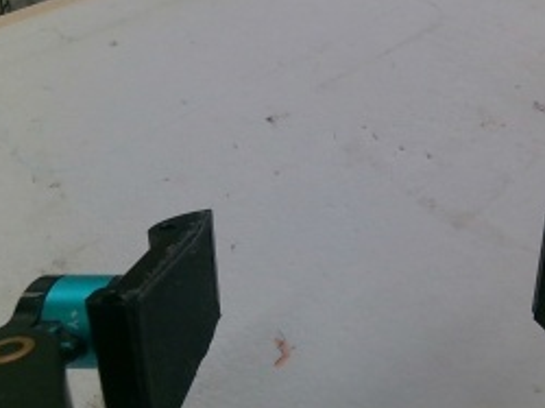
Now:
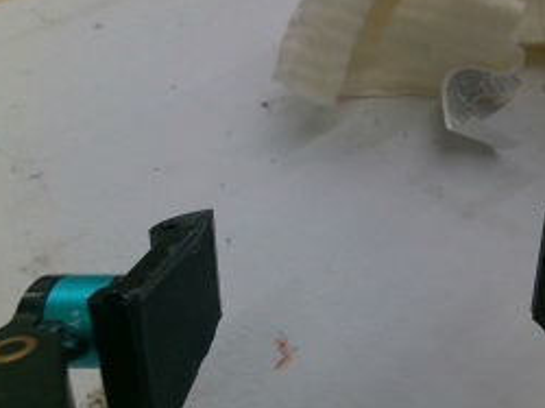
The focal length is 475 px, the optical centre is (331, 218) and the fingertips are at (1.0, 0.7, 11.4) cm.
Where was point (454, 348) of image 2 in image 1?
[442, 348]
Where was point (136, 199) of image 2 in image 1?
[147, 208]
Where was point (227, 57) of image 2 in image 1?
[235, 74]
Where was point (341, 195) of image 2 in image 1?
[339, 205]
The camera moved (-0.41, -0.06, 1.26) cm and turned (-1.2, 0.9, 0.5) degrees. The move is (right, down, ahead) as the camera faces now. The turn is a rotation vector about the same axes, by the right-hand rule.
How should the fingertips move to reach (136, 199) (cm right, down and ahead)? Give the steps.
In image 1: (147, 208)
Lens distortion: small
Without the rotation = (147, 208) rotated by (1.2, -0.9, -0.5) degrees = (138, 200)
Parallax in x = 138 − 136 = 2 px, too small to triangulate
Depth by eye ≈ 20.9 cm
Right of the camera = (x − centre x) × depth / focal length = (136 − 331) × 20.9 / 475 = -8.6 cm
Down from the camera = (y − centre y) × depth / focal length = (199 − 218) × 20.9 / 475 = -0.8 cm
From the fingertips = (right, down, depth) − fingertips = (-8.6, -0.8, 20.9) − (1.0, 0.7, 11.4) = (-9.6, -1.5, 9.5) cm
Between the fingers? no
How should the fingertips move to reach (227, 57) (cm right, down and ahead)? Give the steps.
In image 1: (235, 74)
Lens distortion: small
Without the rotation = (235, 74) rotated by (1.2, -0.9, -0.5) degrees = (225, 63)
Parallax in y = 63 − 57 = 6 px, too small to triangulate
Depth by eye ≈ 28.1 cm
Right of the camera = (x − centre x) × depth / focal length = (227 − 331) × 28.1 / 475 = -6.2 cm
Down from the camera = (y − centre y) × depth / focal length = (57 − 218) × 28.1 / 475 = -9.5 cm
From the fingertips = (right, down, depth) − fingertips = (-6.2, -9.5, 28.1) − (1.0, 0.7, 11.4) = (-7.2, -10.2, 16.7) cm
Between the fingers? no
